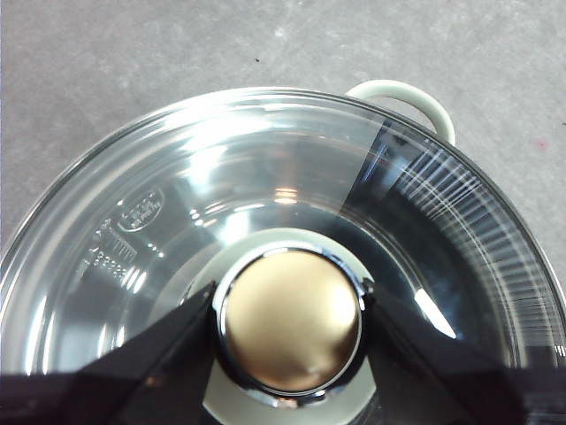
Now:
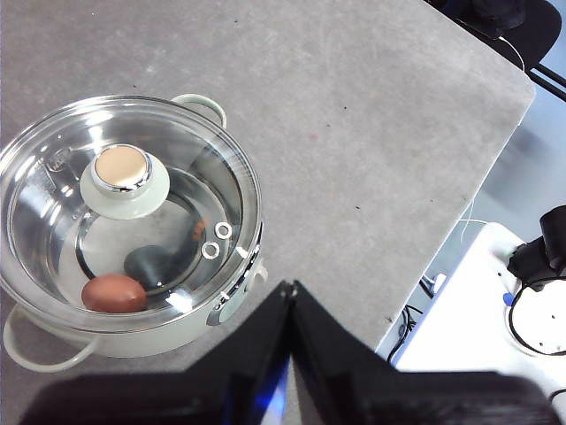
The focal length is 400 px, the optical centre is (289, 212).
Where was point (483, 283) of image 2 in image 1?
out of view
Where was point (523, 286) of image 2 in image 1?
out of view
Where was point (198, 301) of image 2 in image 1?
out of view
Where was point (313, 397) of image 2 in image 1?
on the gripper
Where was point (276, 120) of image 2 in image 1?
[477, 115]
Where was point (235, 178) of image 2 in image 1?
[489, 271]
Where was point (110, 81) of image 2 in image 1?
[223, 52]
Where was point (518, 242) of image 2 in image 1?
out of view
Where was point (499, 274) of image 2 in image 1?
out of view
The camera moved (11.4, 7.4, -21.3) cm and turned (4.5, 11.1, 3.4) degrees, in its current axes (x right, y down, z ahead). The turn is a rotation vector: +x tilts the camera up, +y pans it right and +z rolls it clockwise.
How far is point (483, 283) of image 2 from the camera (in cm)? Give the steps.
Same point in image 1: out of view, so can't triangulate
Depth ~ 61.1 cm
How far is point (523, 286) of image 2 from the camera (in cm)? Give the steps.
Same point in image 1: out of view, so can't triangulate
Depth ~ 59.3 cm
